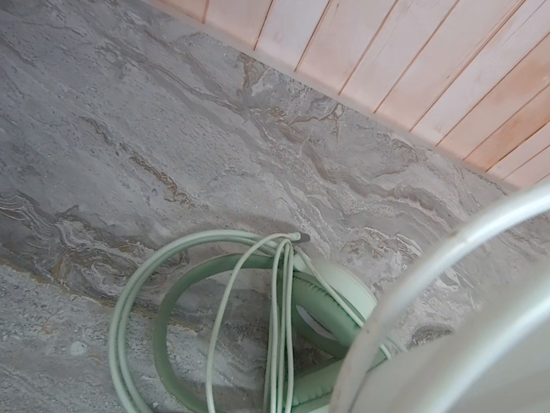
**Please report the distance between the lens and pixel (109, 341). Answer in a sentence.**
The depth is 0.27 m.

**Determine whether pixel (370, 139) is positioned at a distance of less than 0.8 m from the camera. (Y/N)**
Y.

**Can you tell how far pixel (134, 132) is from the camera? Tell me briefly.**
Close to 0.40 m.

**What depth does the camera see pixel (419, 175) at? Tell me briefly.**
0.55 m.

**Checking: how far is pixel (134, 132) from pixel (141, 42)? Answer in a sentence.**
I'd say 0.12 m.

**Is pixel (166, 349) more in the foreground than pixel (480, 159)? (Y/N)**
Y.

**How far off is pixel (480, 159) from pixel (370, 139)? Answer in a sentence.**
My estimate is 0.29 m.

